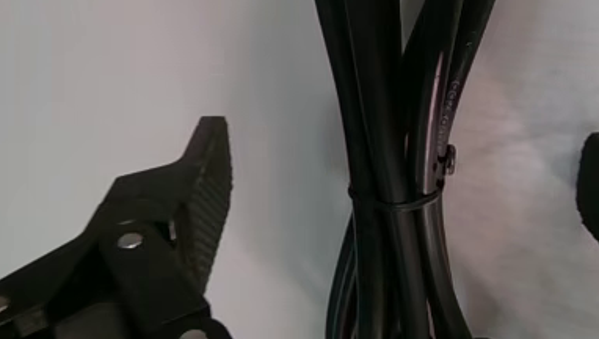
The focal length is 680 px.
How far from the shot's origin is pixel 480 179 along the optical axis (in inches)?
6.73

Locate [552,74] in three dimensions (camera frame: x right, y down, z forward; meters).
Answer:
(0.058, -0.022, 0.150)

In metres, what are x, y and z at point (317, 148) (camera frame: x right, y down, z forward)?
(0.006, -0.006, 0.199)

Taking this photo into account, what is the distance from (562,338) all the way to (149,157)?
14.3 cm

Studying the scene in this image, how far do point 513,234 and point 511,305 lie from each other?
0.072 ft

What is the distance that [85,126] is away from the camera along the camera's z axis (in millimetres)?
250

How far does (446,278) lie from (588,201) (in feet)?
0.123

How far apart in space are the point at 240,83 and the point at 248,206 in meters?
0.042

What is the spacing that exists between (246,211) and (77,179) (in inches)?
3.04

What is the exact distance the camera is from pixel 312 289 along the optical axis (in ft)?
0.736

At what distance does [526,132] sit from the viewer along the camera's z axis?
15.9 centimetres

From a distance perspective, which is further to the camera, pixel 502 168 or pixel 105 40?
pixel 105 40

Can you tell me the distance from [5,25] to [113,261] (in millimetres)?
172

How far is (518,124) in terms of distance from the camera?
159 millimetres

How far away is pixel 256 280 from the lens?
0.775ft

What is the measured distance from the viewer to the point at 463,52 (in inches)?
5.67

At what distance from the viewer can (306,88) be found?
0.630 feet

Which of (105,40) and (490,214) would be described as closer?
(490,214)

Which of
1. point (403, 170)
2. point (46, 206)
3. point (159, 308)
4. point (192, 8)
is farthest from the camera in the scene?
point (46, 206)

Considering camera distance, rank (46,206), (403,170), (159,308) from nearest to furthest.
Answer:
(159,308), (403,170), (46,206)

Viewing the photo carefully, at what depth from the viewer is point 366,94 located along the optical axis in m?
0.145

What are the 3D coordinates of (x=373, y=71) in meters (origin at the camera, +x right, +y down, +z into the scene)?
(0.016, -0.021, 0.142)

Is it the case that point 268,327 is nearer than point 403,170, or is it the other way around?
point 403,170
